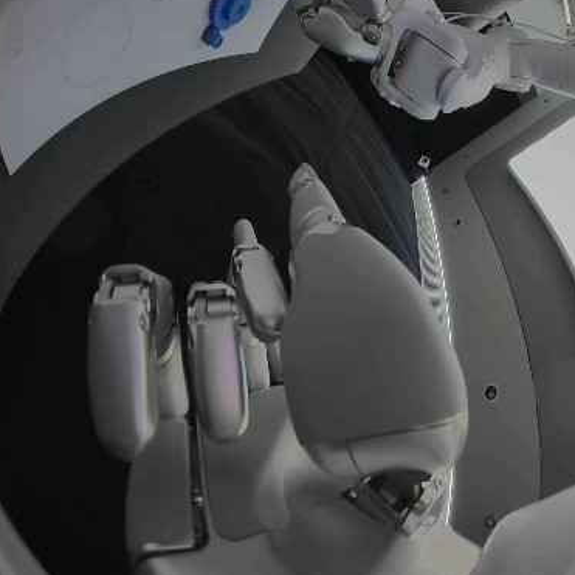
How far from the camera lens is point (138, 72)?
132mm

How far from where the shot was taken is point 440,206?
2053 mm

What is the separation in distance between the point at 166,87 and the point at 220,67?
117 mm

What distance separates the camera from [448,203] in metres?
1.954

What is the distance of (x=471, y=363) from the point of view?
1.170m

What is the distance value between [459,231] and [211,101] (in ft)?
7.870

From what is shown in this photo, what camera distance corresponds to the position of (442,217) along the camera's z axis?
6.481 feet

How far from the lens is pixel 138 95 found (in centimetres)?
16.1

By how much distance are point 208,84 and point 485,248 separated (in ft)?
7.363

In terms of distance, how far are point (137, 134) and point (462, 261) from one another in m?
2.312

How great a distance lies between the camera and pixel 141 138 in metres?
0.221

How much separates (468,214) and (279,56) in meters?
2.338

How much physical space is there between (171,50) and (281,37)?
0.311 metres

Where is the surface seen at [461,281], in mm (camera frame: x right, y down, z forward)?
(1577, -7, 1506)

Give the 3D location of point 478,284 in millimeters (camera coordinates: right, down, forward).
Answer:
(1636, 23, 1344)

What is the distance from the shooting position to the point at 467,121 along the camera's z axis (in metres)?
1.769

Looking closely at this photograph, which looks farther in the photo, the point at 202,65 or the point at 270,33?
the point at 270,33

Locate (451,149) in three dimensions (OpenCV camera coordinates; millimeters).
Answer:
(2333, -1530, 2123)

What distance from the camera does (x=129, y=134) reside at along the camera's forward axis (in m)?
0.191
